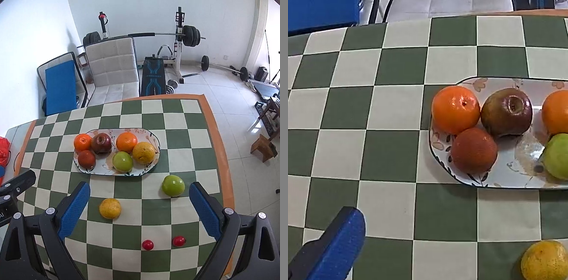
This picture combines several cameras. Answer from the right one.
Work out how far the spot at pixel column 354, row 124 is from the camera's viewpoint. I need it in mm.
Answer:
Depth: 440 millimetres.
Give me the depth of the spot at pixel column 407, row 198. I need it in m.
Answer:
Its depth is about 0.387 metres.
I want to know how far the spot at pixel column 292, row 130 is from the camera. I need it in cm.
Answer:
I'd say 45.5 centimetres.
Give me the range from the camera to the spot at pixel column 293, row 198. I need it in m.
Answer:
I'd say 0.410 metres.
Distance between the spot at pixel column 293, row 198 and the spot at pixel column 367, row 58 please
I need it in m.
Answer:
It comes to 0.253 metres.
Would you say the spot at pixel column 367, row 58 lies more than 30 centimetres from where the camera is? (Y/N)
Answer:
Y
